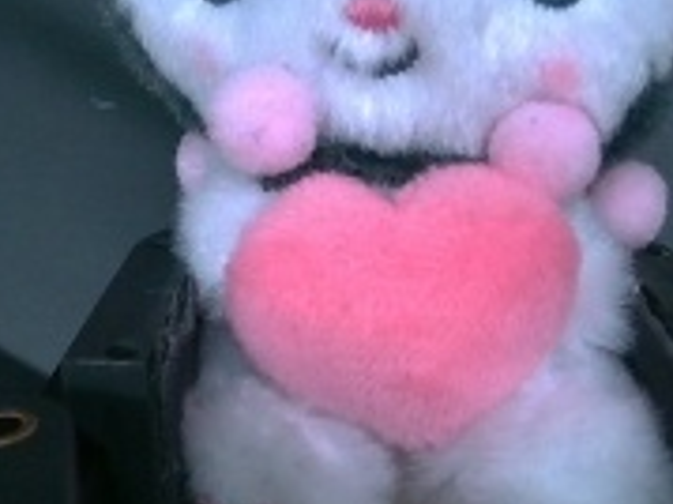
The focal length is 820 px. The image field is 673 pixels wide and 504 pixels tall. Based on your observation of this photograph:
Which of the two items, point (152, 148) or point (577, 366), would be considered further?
point (152, 148)

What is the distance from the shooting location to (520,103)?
2.53 inches

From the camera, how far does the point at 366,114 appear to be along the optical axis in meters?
0.07

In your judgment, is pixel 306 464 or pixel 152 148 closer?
pixel 306 464

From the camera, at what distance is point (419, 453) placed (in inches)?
2.53

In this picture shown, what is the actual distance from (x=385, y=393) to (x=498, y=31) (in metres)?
0.03

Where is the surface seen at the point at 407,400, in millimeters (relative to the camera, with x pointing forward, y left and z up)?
(61, -5, -11)

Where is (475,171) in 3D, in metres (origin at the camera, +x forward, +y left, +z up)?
(0.063, -0.011, 0.006)

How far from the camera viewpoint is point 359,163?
0.218ft

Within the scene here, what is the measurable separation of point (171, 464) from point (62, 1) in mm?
110

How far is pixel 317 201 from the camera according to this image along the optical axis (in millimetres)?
62

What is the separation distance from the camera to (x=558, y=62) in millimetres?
63

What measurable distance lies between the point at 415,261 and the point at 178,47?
0.090ft

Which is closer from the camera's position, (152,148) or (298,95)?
(298,95)

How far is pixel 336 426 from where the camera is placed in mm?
62

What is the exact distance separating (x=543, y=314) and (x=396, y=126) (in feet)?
0.06

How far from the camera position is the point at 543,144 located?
0.06m

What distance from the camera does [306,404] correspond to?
63mm

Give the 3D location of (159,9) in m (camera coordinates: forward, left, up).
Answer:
(0.069, 0.015, 0.020)
